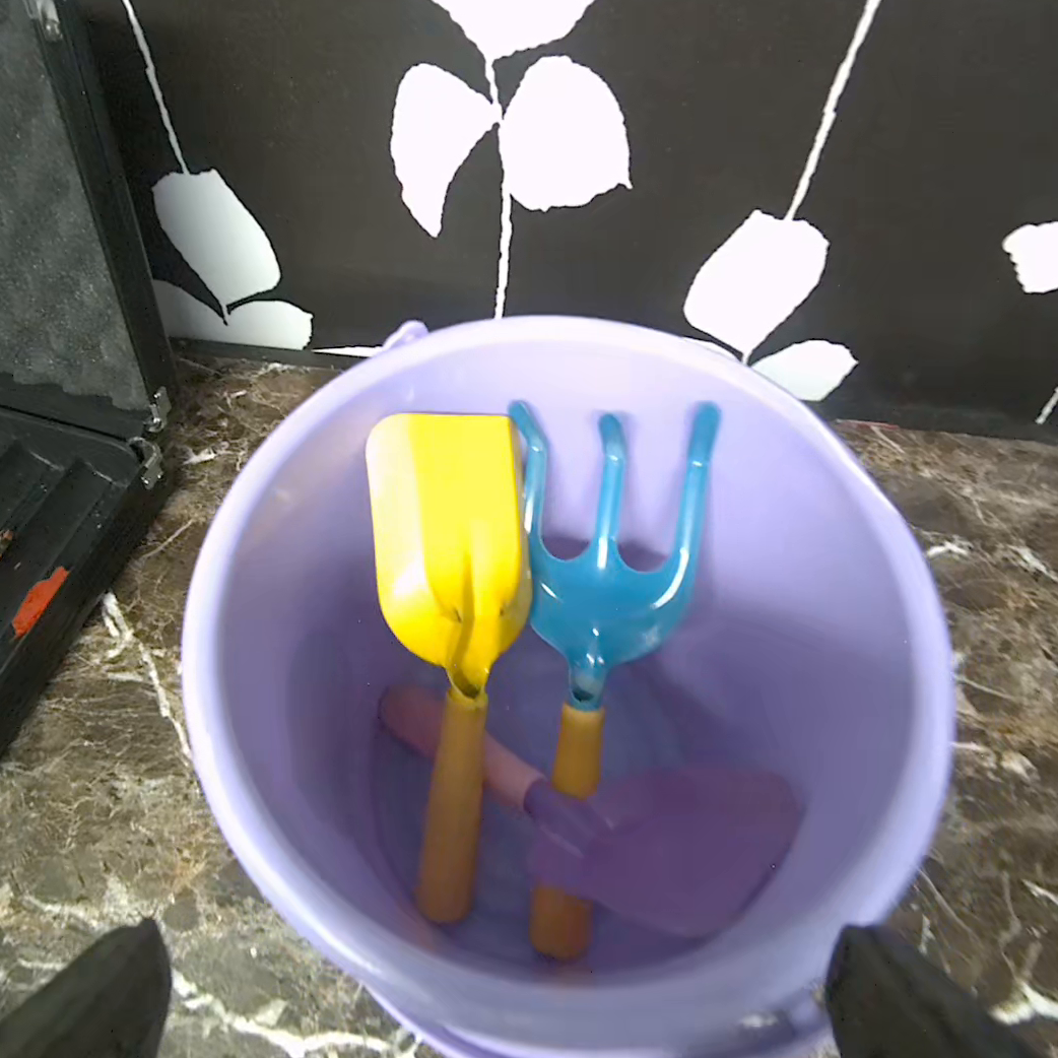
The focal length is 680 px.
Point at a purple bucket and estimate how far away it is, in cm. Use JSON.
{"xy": [800, 679], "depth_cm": 24.3}
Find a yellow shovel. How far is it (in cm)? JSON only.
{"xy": [455, 594], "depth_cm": 25.1}
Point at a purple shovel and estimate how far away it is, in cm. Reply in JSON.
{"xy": [672, 844], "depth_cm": 21.3}
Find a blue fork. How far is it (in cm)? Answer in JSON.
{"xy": [604, 615], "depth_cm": 27.5}
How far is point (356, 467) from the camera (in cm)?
24.2
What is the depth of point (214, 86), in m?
0.39
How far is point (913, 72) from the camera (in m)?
0.34
